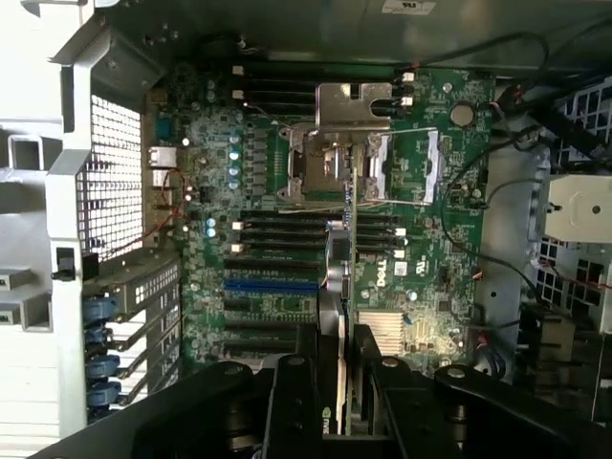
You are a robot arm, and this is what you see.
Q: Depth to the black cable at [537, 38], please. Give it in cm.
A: It's about 26cm away.
